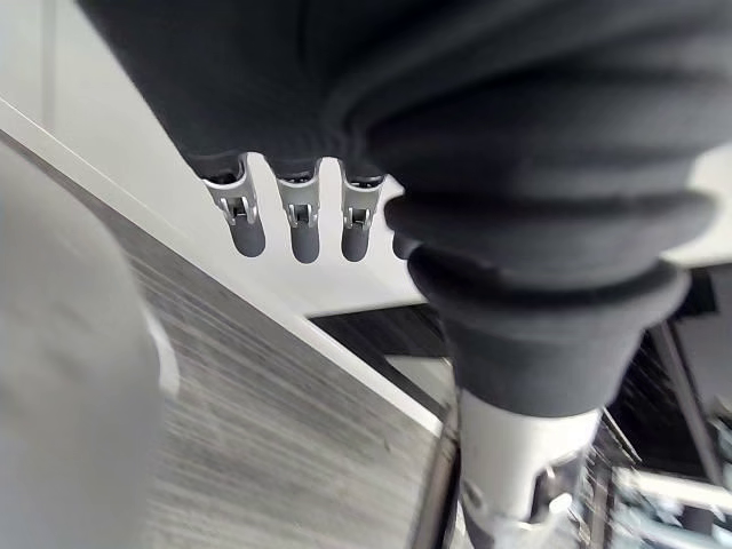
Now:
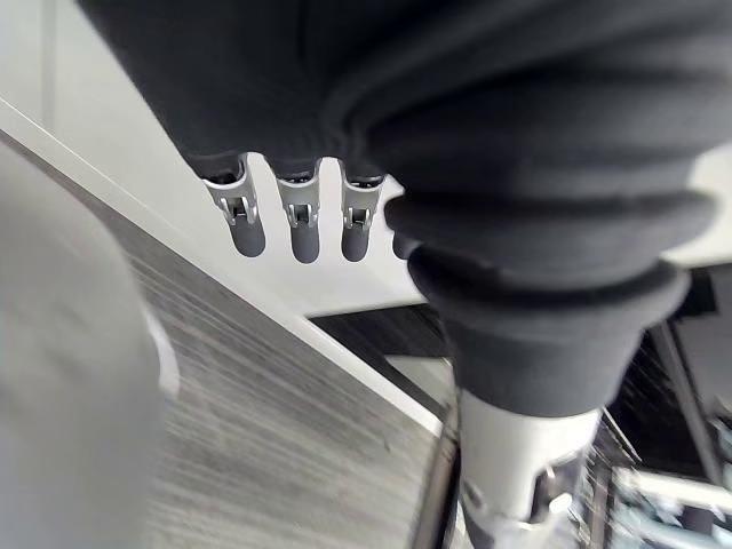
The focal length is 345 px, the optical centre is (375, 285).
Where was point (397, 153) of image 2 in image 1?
on the gripper
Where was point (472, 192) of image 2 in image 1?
on the gripper
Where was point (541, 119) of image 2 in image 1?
on the gripper
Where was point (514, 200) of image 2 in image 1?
on the gripper
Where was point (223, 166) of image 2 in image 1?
on the gripper
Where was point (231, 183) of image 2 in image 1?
on the gripper
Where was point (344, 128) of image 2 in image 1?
on the gripper
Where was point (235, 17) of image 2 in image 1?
on the gripper
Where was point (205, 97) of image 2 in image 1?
on the gripper
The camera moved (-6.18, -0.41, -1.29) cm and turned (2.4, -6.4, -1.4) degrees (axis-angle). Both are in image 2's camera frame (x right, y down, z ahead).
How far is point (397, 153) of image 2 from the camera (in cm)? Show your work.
Match in image 1: it moves with the camera, so can't triangulate
Estimated depth ≈ 6.1 cm
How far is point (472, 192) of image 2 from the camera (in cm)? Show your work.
Match in image 1: it moves with the camera, so can't triangulate
Estimated depth ≈ 5.4 cm
